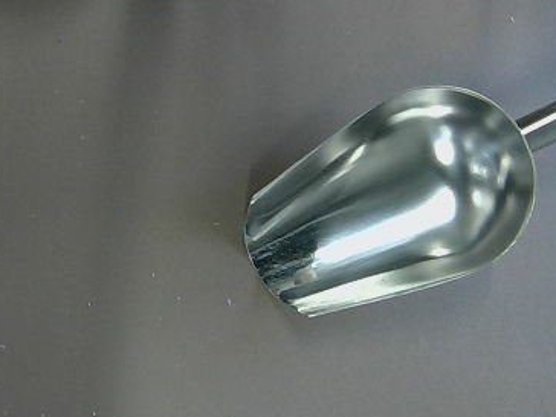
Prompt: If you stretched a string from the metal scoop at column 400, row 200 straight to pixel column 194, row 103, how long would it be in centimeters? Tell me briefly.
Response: ~12.2 centimetres

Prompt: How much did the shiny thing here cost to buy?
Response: The photo can't tell me that.

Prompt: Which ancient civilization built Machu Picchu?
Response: The Inca

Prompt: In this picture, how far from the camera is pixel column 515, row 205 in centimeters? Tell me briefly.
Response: Depth: 36.7 centimetres.

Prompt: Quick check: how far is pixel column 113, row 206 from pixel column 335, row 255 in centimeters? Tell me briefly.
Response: ~12.1 centimetres

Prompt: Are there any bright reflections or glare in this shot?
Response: Yes, bright white highlights show on the curved shiny metal.

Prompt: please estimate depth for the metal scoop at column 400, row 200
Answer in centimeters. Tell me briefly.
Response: Roughly 37.0 centimetres from the viewpoint.

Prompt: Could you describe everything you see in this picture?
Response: A shiny metal scoop lies on a plain grey surface, with its open end pointing toward the lower left. Its handle runs out of the frame on the right. A few tiny pale specks are scattered over the surface, which is otherwise bare.

